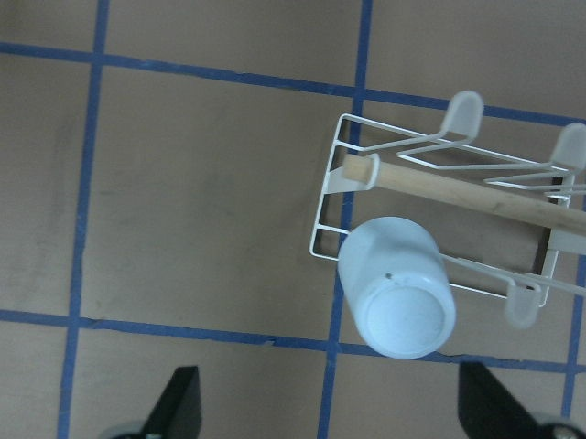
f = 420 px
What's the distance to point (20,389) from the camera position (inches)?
The camera is 15.0in from point (20,389).
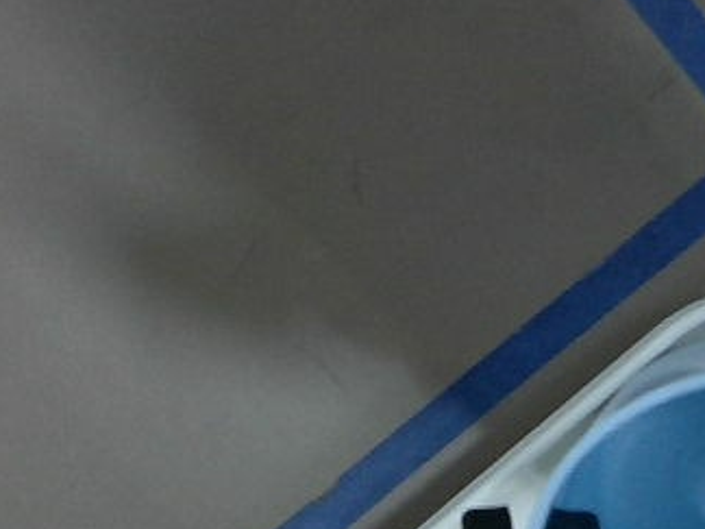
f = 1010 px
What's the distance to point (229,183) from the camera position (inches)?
The camera is 8.0in from point (229,183).
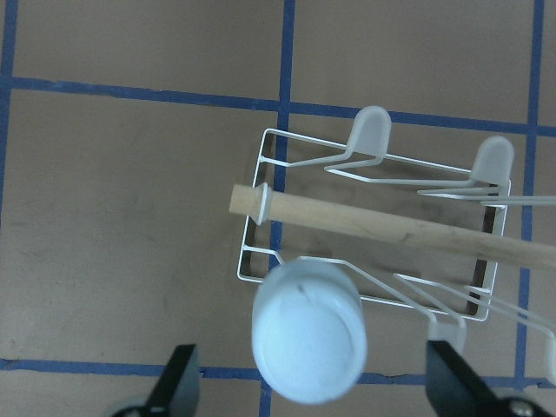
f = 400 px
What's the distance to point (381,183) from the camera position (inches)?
The camera is 14.5in from point (381,183).
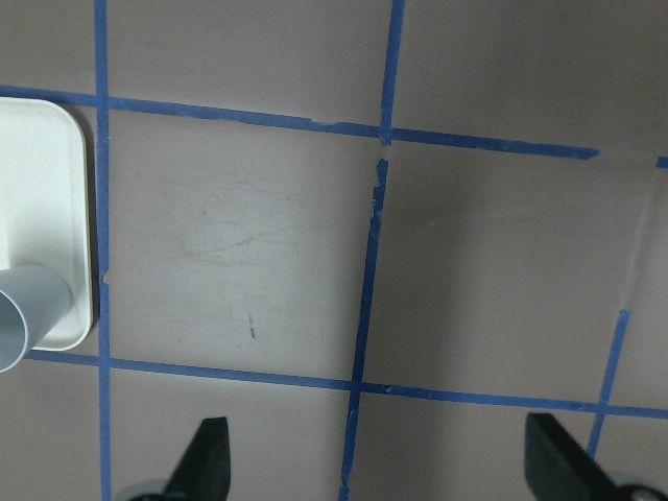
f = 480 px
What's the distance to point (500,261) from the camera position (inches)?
The camera is 17.1in from point (500,261).
